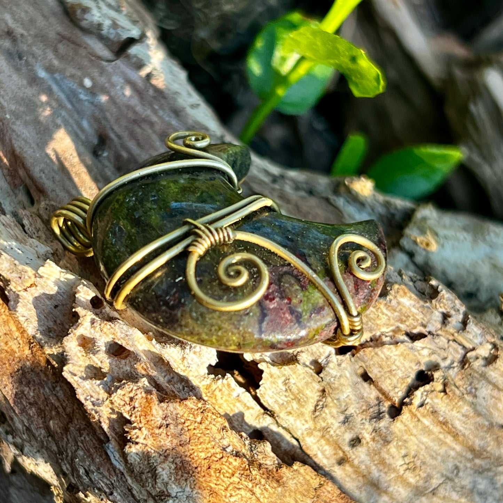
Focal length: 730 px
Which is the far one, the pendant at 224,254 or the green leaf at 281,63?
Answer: The green leaf.
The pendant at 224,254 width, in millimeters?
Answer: ~28 millimeters.
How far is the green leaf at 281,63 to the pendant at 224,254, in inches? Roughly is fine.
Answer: ~2 inches.
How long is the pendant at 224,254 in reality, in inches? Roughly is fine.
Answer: ~2 inches.
